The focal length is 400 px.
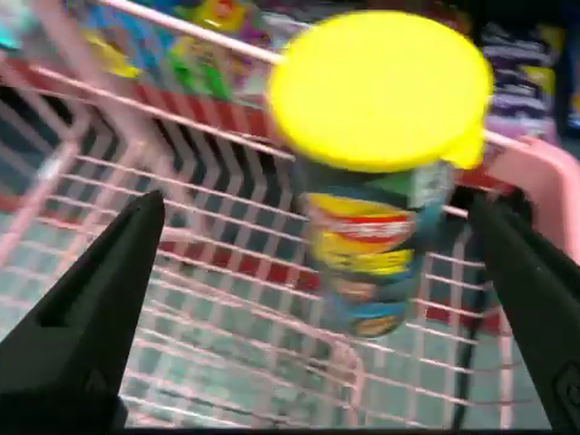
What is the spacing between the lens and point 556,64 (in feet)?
1.890

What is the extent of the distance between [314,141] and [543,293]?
0.081 m

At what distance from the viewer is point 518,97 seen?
0.542m

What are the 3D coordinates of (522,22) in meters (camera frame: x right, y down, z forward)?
(0.361, -0.302, 0.609)

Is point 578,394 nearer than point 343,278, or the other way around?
point 578,394

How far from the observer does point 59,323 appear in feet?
0.278

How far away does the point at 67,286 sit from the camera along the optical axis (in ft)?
0.290

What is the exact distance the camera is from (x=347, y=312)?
247 mm

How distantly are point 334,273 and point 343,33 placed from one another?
0.117 meters

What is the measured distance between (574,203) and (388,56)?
0.494 ft

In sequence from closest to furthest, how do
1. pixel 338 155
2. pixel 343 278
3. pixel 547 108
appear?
pixel 338 155, pixel 343 278, pixel 547 108

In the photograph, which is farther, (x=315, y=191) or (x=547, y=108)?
(x=547, y=108)

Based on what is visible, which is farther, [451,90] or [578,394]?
[451,90]

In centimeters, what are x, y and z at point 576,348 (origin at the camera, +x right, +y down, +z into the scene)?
(5.9, 2.7, 7.9)

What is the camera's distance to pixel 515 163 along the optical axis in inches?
9.53

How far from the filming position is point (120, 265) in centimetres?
9.9

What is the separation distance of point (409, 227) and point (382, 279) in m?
0.046

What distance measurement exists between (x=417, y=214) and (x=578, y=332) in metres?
0.086

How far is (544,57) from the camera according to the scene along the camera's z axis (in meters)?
0.577

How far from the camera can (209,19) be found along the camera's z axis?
603 mm

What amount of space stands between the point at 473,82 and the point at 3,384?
0.156 meters

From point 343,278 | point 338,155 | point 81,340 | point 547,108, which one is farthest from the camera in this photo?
point 547,108

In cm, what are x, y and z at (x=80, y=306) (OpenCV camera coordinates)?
(-4.7, 2.0, 8.7)
